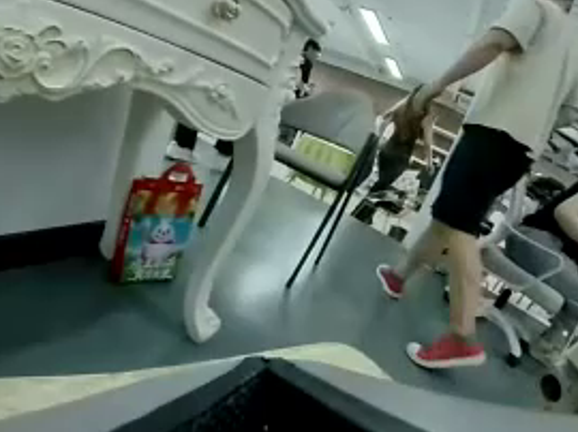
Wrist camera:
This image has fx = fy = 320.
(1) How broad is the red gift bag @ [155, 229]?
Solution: 7.4 inches.
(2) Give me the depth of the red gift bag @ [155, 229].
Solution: 32.0 inches.
